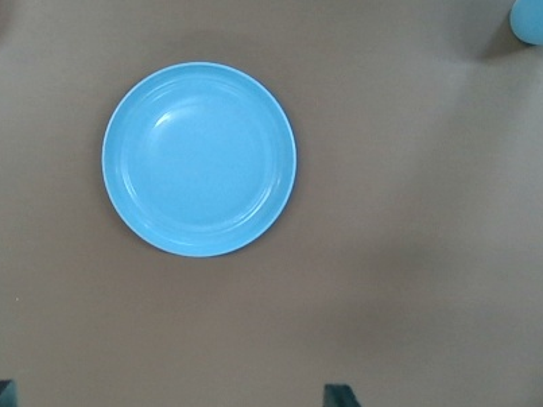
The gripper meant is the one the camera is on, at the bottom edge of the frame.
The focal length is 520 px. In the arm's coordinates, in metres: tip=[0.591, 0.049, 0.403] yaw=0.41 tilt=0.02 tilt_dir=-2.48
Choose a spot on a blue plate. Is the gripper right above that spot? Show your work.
Blue plate: at (198, 154)
Where the gripper would land: (204, 217)
Offset right in the image ~ -0.005 m
Offset up in the image ~ 0.068 m
Image right, in the arm's axes = (cos(yaw), sin(yaw)) = (cos(0.41), sin(0.41)) = (0.917, 0.399)
Image up, in the arm's axes = (-sin(yaw), cos(yaw)) = (-0.399, 0.917)
Move = offset right * image right + offset up * image up = -0.005 * (0.917, 0.399) + 0.068 * (-0.399, 0.917) = (-0.032, 0.060) m
Target = tip + move = (0.591, 0.049) + (-0.032, 0.060) = (0.559, 0.109) m
Length of the move = sqrt((-0.032)**2 + 0.060**2) = 0.068 m
Lined up (within 0.02 m)? 0.068 >= 0.02, so no
